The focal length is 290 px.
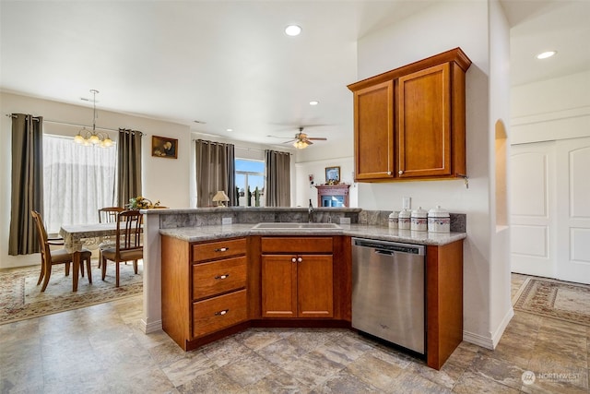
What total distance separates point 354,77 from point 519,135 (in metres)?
2.52

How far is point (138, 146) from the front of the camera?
571 cm

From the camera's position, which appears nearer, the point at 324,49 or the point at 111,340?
the point at 111,340

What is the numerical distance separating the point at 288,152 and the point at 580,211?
23.1ft

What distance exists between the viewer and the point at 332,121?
633cm

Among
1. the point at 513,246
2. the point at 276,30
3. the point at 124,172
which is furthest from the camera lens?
the point at 124,172

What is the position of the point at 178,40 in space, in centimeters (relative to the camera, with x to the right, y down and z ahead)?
(-123, -165, 301)

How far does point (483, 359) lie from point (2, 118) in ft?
22.3

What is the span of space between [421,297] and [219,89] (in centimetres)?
397

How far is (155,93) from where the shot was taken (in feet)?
14.9

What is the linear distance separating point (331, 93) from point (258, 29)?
2.09 m

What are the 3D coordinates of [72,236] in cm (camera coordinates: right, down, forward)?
(-261, 47, 335)

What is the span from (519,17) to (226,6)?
264 centimetres

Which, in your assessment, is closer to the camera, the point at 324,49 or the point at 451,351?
the point at 451,351

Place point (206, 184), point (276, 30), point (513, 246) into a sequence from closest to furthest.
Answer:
point (276, 30)
point (513, 246)
point (206, 184)

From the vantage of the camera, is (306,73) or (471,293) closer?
(471,293)

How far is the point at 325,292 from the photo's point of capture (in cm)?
243

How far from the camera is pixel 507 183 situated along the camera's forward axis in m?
2.73

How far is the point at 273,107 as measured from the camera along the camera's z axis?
17.5ft

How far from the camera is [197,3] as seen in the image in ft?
7.97

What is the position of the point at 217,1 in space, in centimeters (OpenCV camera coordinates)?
(-66, -165, 240)

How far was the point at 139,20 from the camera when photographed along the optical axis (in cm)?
266

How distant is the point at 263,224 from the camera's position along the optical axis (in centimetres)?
295
